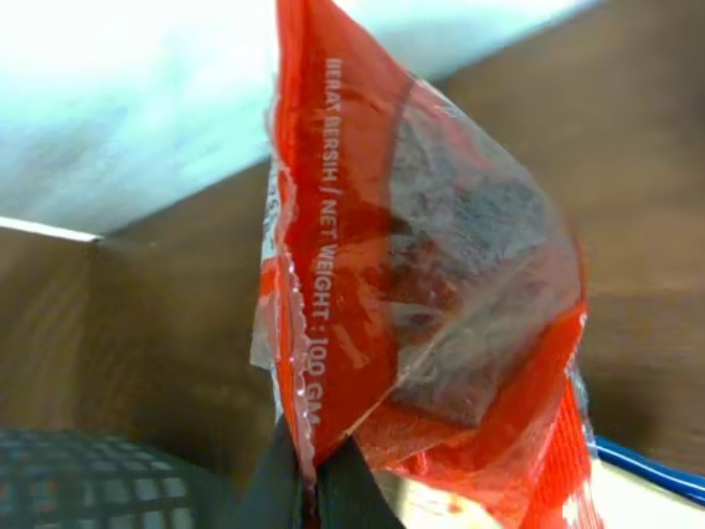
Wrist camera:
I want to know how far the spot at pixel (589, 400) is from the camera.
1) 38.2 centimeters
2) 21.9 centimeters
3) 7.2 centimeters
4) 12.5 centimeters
2
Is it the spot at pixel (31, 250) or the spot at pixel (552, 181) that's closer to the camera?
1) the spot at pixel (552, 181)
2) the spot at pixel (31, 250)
1
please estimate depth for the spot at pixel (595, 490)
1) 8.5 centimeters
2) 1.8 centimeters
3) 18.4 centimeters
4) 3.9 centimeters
3
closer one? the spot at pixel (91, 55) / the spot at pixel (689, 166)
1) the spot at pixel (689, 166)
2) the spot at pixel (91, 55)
1
